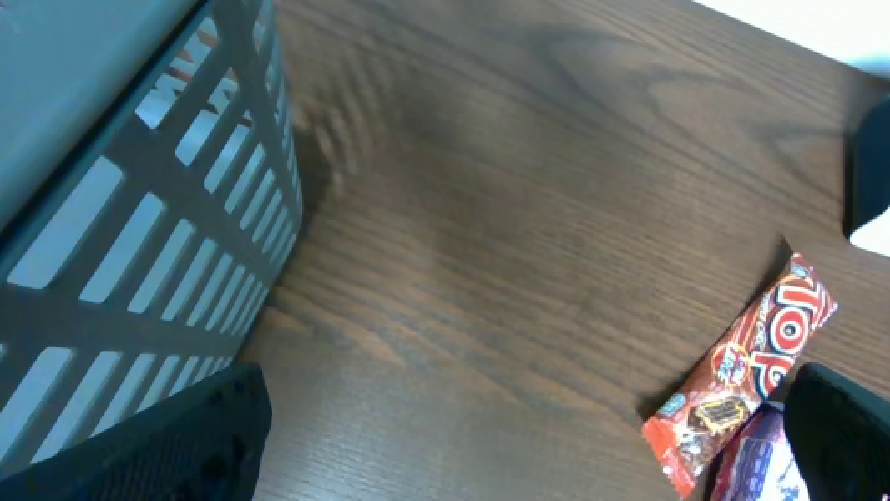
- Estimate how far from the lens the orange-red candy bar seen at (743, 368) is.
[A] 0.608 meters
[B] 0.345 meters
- B
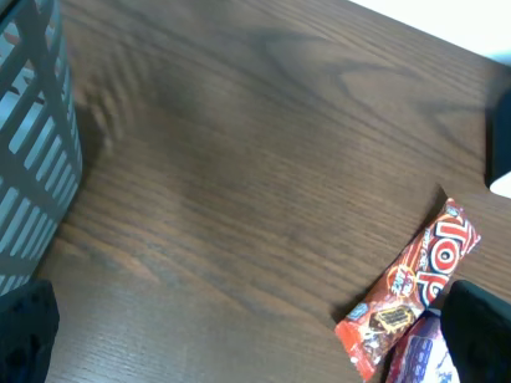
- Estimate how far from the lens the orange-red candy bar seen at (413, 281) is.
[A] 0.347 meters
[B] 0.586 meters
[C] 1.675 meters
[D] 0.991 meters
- A
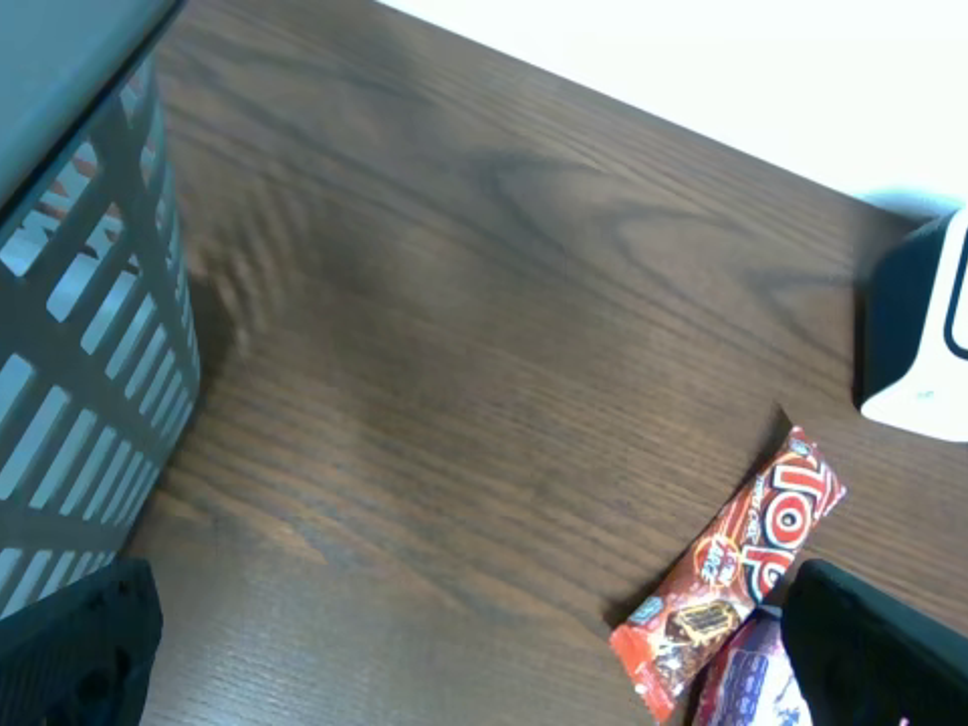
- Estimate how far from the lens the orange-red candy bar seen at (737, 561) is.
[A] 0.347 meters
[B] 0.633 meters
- A
